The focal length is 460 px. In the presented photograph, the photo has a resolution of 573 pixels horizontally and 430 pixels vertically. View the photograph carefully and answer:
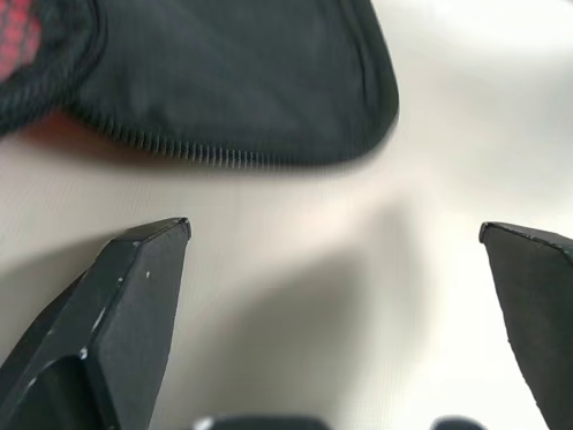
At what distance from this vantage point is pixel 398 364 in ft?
0.367

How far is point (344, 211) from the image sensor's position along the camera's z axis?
0.418ft

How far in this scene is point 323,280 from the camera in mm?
116

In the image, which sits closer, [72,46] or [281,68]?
[72,46]

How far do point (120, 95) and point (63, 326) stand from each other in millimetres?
59

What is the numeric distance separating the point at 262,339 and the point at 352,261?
3.3cm

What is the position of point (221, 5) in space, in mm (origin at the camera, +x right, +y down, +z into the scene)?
(-20, -65, 139)

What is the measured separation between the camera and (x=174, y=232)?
9.4 centimetres

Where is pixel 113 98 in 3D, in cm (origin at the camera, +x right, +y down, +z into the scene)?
(-3.9, -2.6, 10.2)

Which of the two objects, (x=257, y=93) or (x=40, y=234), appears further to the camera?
(x=257, y=93)

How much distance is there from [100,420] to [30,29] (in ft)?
0.270

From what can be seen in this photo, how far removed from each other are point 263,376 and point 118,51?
80 millimetres

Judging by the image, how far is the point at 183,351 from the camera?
0.095 metres

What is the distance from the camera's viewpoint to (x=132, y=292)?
2.74 inches

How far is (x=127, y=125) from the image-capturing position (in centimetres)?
10.3

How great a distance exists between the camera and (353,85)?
0.147 meters

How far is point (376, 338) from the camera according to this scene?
0.113 m

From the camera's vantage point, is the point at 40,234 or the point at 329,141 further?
the point at 329,141

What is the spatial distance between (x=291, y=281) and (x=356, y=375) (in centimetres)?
2.7

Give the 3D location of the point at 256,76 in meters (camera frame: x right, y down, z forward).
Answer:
(-0.009, -0.040, 0.131)
